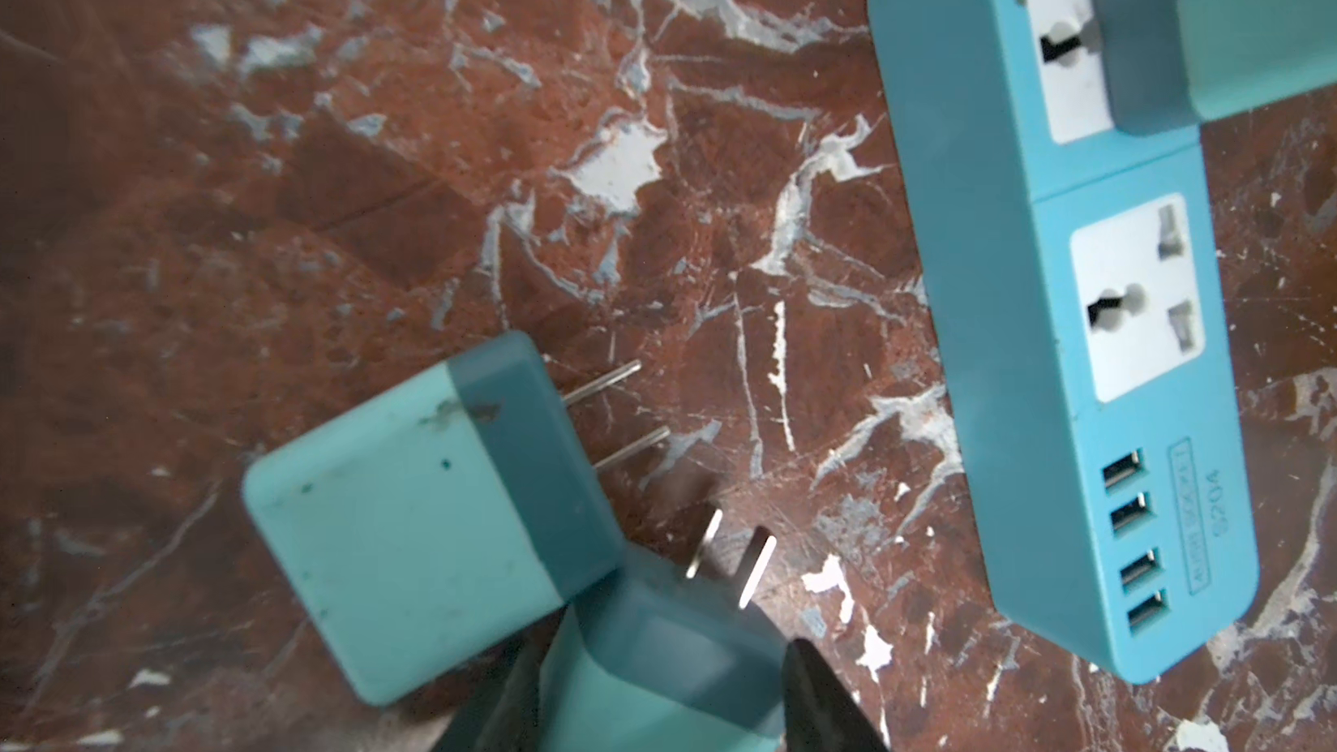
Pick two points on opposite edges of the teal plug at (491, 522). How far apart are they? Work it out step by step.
True size: about 4.0 cm
Edges: (410, 379), (543, 614)
Apparent size = sqrt((543 - 410)^2 + (614 - 379)^2) = 270 px
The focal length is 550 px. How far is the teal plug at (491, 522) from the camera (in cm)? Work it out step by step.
Depth = focal length * true size / apparent size = 550 * 4.0 / 270 = 8.1 cm
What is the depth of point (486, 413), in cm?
8.2
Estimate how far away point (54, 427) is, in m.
0.089
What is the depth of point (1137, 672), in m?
0.119
